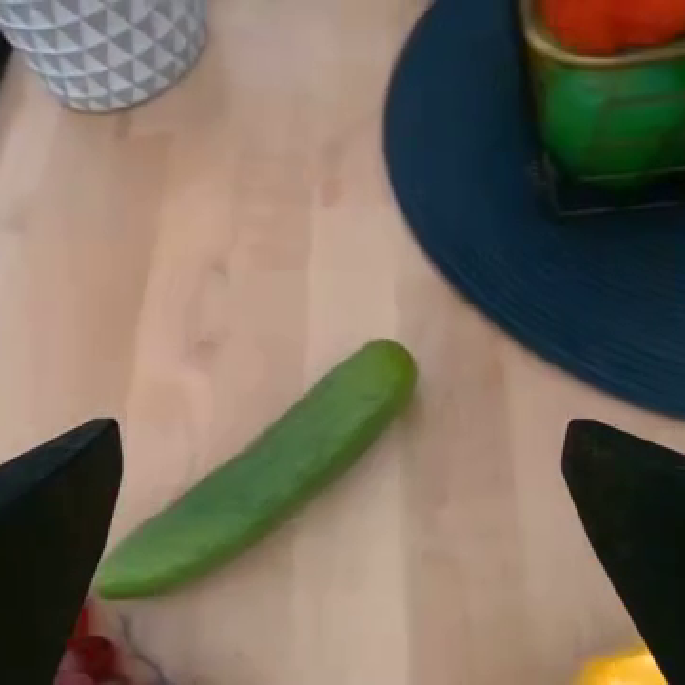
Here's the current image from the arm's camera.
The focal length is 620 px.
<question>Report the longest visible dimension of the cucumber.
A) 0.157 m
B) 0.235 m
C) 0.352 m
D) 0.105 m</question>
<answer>A</answer>
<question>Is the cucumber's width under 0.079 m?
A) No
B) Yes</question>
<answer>B</answer>
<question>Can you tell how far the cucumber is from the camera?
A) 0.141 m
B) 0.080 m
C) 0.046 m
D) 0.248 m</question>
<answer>D</answer>
